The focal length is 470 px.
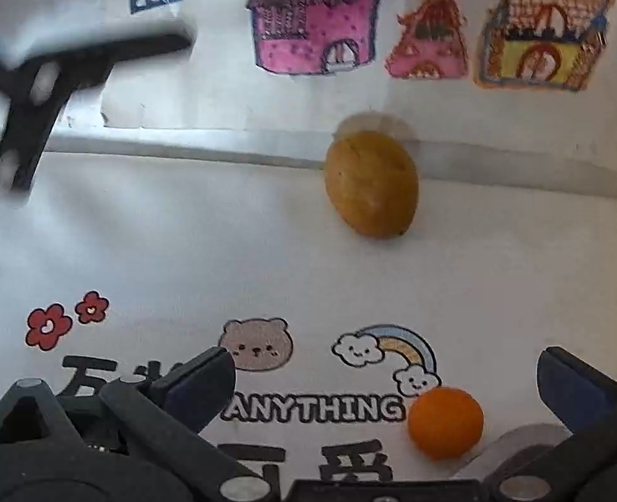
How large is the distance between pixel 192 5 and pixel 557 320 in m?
0.267

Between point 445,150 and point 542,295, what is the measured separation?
0.110 m

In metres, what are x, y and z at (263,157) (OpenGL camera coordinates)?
(-0.030, 0.061, -0.308)

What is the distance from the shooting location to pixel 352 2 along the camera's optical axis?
0.743 ft

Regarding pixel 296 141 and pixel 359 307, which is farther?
pixel 296 141

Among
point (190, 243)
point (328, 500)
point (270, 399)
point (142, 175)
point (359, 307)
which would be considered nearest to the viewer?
point (328, 500)

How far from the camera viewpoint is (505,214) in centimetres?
28.7

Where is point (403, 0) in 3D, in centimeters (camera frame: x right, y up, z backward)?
(4.5, 13.0, -22.1)

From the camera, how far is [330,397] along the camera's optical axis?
20.9cm

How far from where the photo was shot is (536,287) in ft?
0.814

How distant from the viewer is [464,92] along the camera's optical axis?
0.256m

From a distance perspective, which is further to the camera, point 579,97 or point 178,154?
point 178,154

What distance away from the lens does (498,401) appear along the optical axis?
20.3cm

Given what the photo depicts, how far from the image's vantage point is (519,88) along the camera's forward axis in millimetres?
250

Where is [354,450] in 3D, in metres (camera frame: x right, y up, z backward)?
(0.017, -0.085, -0.191)

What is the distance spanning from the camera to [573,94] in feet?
0.815

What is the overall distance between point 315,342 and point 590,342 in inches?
5.78

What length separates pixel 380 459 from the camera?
188 mm

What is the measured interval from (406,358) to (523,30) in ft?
0.617

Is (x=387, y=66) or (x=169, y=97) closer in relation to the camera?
(x=387, y=66)

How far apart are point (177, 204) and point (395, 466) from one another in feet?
0.625

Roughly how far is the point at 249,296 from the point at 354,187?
0.079 metres

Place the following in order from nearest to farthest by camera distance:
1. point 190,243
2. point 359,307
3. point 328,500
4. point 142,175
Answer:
point 328,500
point 359,307
point 190,243
point 142,175
